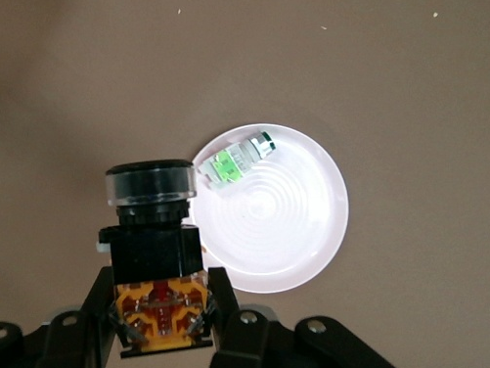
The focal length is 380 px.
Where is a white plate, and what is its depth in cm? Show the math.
Pixel: (272, 227)
Edges: (269, 124), (269, 292)
Size in the image = 292 - 124 = 168 px
Physical size: about 18.4 cm
Distance = focal length * physical size / size in the image = 380 * 18.4 / 168 = 41.6 cm
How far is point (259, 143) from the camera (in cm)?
40.3
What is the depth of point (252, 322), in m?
0.11
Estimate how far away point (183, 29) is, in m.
0.43
